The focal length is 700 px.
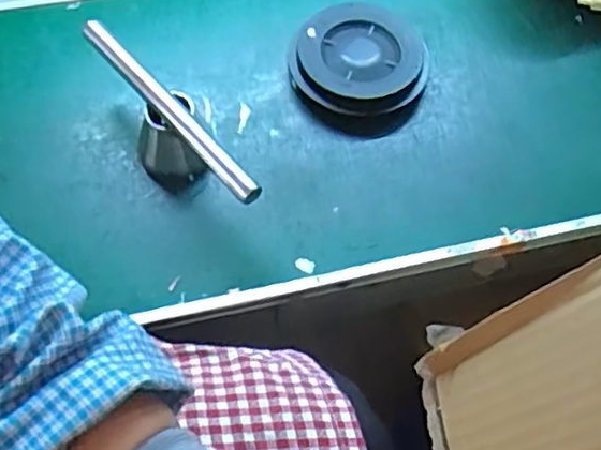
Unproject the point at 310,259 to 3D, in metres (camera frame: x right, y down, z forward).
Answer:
(0.008, 0.027, 0.541)

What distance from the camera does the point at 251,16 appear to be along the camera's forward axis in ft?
2.15

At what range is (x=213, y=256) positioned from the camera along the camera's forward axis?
540mm

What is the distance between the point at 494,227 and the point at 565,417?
283 mm

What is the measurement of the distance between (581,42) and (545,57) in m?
0.04

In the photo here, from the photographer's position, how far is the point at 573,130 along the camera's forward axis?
60.6cm

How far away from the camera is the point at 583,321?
0.29 metres

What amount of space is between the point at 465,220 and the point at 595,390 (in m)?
0.29

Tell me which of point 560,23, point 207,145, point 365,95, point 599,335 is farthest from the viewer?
point 560,23

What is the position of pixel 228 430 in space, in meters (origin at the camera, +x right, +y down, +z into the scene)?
(-0.038, 0.108, 0.368)

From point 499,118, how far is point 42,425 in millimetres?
469

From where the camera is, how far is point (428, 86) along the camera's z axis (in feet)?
2.04

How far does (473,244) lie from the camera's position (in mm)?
549

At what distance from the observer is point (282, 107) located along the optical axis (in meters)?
0.61

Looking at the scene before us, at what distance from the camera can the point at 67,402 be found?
28.8cm

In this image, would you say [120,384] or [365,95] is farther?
[365,95]

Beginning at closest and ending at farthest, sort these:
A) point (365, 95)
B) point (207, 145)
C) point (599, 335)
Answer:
1. point (599, 335)
2. point (207, 145)
3. point (365, 95)

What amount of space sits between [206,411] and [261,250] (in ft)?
0.61

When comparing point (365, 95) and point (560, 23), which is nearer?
point (365, 95)

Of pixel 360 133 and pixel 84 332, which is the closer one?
pixel 84 332

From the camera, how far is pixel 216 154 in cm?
51.7

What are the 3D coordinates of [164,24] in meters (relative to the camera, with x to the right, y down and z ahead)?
(-0.126, -0.187, 0.648)

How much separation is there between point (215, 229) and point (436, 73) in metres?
0.25
